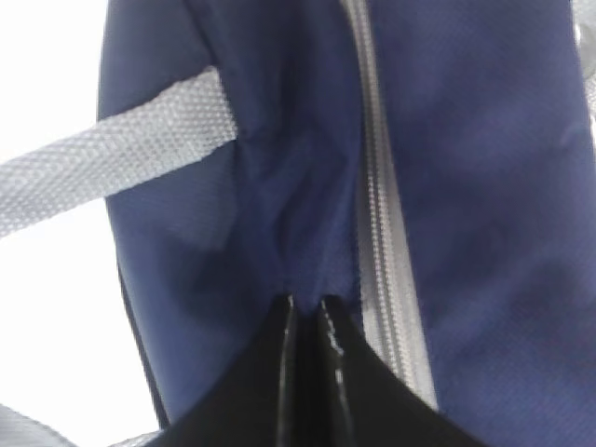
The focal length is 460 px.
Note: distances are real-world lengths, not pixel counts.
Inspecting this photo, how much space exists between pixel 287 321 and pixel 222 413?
34 millimetres

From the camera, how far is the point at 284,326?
0.098 meters

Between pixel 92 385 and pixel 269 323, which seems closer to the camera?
pixel 269 323

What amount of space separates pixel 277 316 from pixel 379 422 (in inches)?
1.59

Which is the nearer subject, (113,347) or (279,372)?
(279,372)

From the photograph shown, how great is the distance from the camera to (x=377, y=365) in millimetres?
84

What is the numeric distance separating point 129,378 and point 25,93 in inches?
6.25

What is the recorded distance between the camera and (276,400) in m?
0.073

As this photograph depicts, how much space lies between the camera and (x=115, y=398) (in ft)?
0.825

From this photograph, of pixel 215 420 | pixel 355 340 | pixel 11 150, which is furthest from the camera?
pixel 11 150

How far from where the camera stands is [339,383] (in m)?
0.079

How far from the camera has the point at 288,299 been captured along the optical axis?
4.45 inches

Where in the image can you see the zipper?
(382, 204)

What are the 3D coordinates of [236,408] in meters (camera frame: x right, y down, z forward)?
(-0.009, 0.030, 0.070)

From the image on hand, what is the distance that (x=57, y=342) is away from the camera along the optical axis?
0.245 metres

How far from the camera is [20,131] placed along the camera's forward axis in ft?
0.766

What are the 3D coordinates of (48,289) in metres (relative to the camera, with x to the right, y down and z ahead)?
(-0.131, 0.043, 0.244)
